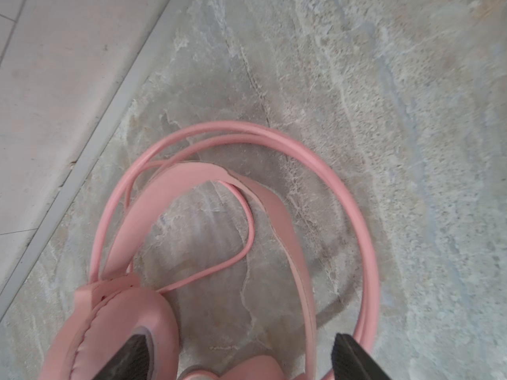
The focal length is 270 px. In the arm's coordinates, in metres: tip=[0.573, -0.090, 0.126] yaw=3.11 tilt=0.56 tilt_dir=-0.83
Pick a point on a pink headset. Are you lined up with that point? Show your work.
Pink headset: pixel (118, 310)
Spot straight below the gripper: (293, 263)
Error right in the picture ~ -0.100 m
Error up in the picture ~ -0.024 m
Picture right, in the arm's axes = (cos(yaw), sin(yaw)) = (cos(3.11), sin(3.11)) = (-1.000, 0.032)
Picture up, in the arm's axes = (-sin(yaw), cos(yaw)) = (-0.032, -1.000)
Move = error right * picture right + error up * picture up = -0.100 * (-1.000, 0.032) + (-0.024) * (-0.032, -1.000) = (0.101, 0.021) m
Target = tip + move = (0.573, -0.090) + (0.101, 0.021) = (0.674, -0.069) m
Distance to move = sqrt(0.101**2 + 0.021**2) = 0.103 m
Lined up (within 0.02 m)? 0.103 >= 0.02, so no
